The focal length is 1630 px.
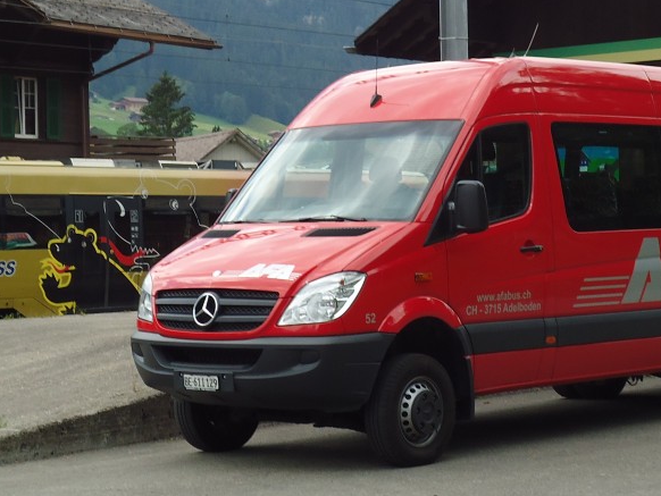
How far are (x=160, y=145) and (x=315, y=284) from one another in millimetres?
41068

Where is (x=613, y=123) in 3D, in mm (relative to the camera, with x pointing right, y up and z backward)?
(2157, 949, -12338)

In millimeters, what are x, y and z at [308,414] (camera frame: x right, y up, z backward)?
(-141, -1067, -10511)

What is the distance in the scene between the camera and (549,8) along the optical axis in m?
24.1

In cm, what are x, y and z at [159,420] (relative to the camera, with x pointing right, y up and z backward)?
(-137, -138, -1318)

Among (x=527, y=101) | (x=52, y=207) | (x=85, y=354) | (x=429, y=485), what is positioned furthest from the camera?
(x=52, y=207)

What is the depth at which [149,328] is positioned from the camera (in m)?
11.0

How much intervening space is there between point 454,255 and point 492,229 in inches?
18.5

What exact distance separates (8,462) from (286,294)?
128 inches

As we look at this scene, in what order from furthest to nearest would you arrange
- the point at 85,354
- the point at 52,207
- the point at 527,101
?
the point at 52,207 > the point at 85,354 > the point at 527,101

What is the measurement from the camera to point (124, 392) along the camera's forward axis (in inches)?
528

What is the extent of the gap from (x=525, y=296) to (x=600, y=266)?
96 cm

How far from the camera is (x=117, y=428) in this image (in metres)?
12.9

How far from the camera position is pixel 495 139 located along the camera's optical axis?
11.3m

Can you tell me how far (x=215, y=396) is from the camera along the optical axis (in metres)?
10.4

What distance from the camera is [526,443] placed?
1183cm

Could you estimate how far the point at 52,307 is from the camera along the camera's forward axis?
101 ft

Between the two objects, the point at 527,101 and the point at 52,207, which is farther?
the point at 52,207

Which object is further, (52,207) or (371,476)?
(52,207)

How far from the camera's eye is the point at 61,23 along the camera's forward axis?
1703 inches

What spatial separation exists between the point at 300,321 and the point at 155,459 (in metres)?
2.22

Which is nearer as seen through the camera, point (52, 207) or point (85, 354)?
point (85, 354)

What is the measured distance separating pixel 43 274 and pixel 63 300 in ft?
2.75
